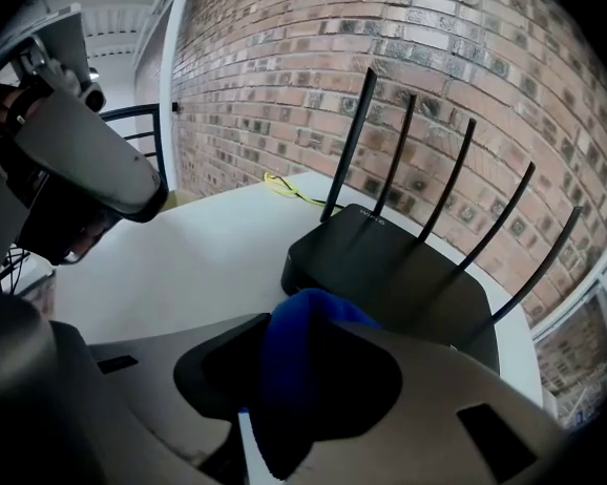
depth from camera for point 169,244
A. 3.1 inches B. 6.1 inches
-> B
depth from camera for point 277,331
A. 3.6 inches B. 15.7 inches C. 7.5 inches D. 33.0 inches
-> A
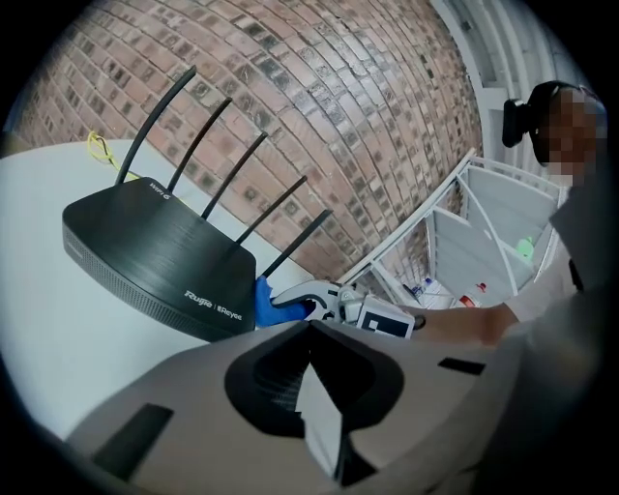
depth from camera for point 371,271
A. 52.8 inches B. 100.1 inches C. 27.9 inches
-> C
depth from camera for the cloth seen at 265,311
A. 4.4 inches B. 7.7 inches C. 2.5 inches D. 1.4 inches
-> B
